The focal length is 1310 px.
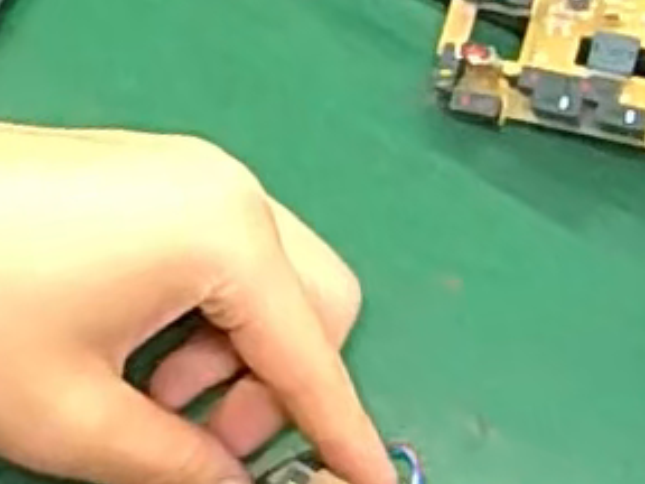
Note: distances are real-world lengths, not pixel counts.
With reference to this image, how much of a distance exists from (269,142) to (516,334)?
0.277 feet

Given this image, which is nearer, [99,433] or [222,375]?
[99,433]

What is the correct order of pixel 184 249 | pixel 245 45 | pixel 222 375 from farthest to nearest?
pixel 245 45
pixel 222 375
pixel 184 249

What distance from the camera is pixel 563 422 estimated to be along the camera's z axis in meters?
0.33

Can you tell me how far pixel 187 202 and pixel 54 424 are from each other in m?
0.05

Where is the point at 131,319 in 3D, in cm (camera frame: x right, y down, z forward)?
(-3.9, 1.6, 27.5)

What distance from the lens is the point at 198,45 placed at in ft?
1.21

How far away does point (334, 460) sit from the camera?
0.31 m

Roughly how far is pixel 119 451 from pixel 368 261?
0.09 meters

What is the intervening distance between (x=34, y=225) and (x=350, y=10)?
13.3 cm

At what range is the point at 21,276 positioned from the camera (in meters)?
0.26

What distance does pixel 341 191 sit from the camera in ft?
1.15

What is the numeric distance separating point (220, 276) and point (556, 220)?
11.0cm

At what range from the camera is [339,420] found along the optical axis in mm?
301

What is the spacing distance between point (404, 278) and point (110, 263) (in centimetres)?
10.1

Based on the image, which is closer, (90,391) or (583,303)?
(90,391)

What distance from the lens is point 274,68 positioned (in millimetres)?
363

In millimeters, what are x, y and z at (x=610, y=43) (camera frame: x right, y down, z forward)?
(76, -52, 340)

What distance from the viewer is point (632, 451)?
0.33m

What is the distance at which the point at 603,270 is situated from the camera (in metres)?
0.34

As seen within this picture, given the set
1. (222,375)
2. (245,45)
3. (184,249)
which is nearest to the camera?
(184,249)

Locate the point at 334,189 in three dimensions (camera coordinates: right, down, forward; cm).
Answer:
(0.3, -1.4, 35.2)

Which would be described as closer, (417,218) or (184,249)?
(184,249)
